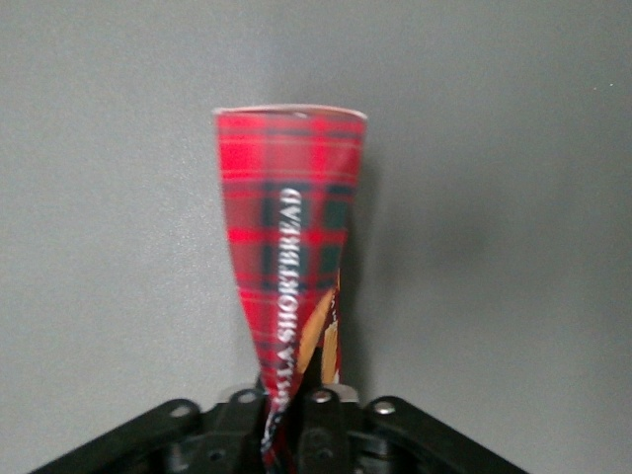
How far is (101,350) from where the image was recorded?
21.6 centimetres

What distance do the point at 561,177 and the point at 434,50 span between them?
0.333 feet

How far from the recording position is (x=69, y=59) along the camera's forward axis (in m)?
0.197

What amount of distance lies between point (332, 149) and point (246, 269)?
44 millimetres

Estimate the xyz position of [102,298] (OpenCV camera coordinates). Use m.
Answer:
(-0.121, 0.032, 0.212)

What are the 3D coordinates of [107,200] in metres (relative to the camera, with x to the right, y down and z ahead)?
(-0.115, -0.022, 0.206)

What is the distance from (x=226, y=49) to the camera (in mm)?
200

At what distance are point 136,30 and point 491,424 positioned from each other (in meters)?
0.300

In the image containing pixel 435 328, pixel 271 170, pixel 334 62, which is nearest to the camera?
pixel 271 170

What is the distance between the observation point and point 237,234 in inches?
4.56

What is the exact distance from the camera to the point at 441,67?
0.206 metres

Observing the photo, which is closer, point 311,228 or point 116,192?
point 311,228

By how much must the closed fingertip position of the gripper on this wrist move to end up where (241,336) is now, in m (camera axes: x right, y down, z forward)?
(-0.032, 0.001, 0.056)

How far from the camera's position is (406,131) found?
209mm

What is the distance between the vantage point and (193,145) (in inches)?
8.06

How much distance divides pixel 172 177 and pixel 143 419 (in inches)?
5.30

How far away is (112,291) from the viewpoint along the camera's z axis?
0.212 m

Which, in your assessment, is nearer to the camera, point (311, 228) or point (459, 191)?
point (311, 228)

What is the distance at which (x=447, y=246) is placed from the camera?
21.8 centimetres

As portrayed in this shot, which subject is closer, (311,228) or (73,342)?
(311,228)

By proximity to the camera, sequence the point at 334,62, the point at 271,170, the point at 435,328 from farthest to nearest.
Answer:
the point at 435,328
the point at 334,62
the point at 271,170

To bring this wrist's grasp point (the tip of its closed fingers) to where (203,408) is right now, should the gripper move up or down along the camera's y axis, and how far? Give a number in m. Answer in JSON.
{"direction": "down", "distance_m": 0.045}

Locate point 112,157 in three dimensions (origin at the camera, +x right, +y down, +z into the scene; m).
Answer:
(-0.111, -0.045, 0.203)

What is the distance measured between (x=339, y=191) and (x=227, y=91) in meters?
0.122

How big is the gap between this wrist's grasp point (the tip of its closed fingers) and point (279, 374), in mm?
50

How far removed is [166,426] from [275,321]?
0.130ft

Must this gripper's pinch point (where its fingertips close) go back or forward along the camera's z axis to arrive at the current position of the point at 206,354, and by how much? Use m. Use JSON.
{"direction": "forward", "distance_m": 0.056}
